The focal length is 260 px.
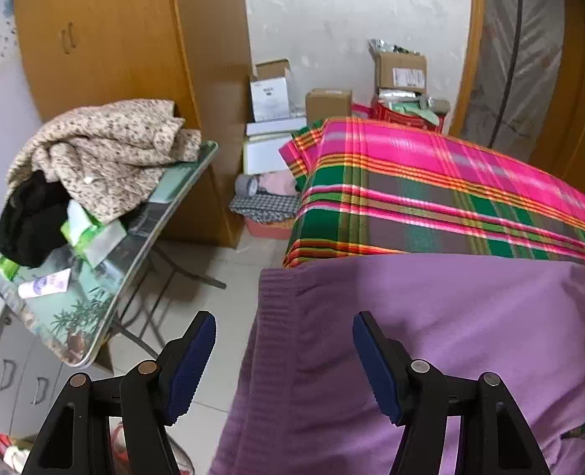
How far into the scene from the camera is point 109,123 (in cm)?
38.0

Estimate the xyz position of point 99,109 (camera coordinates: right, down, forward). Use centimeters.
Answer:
(-43.3, -29.6, 40.9)

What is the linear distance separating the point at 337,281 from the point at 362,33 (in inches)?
43.63

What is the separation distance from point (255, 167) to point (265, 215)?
0.23 metres

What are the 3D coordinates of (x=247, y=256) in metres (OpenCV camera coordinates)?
(-0.194, 0.081, 1.092)

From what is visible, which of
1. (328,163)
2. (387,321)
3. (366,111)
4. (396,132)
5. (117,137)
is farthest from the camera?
(366,111)

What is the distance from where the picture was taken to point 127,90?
560 millimetres

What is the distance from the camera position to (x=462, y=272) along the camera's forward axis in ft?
0.58

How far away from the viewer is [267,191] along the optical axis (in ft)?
3.31

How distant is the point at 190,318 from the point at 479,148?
1025 millimetres

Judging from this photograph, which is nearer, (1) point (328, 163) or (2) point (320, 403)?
(2) point (320, 403)

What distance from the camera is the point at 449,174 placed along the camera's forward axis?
29.5 centimetres

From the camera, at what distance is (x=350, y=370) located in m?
0.14

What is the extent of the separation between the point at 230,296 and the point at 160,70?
0.82 meters

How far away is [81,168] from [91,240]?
146 mm

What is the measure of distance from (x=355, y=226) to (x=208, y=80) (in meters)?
0.71

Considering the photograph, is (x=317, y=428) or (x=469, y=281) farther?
(x=469, y=281)

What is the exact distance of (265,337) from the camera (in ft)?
0.49

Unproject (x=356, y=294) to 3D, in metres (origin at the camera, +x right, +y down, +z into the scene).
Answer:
(0.044, 0.038, 0.170)

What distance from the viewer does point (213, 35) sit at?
60.4 cm

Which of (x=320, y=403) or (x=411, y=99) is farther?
(x=411, y=99)

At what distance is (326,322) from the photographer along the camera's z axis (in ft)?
0.52

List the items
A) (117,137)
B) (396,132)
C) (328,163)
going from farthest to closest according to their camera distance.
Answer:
(117,137) → (396,132) → (328,163)
